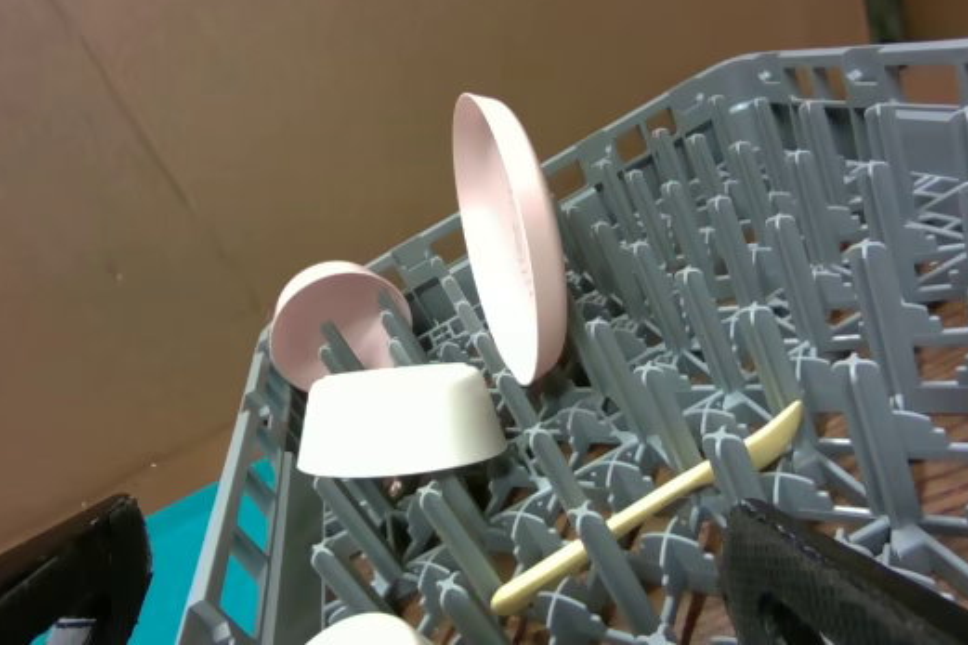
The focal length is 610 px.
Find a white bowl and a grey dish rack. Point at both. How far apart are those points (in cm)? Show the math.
White bowl: pixel (404, 421), depth ≈ 30.1 cm
Grey dish rack: pixel (816, 216), depth ≈ 37.6 cm
Gap across the image ≈ 28.0 cm
Depth gap = 37.6 − 30.1 = 7.5 cm
Straight-line distance = √(gap across the image² + depth gap²) = √(28.0² + 7.5²) = 29.0 cm
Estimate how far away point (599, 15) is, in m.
0.551
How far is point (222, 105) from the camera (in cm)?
54.7
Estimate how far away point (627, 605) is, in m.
0.232
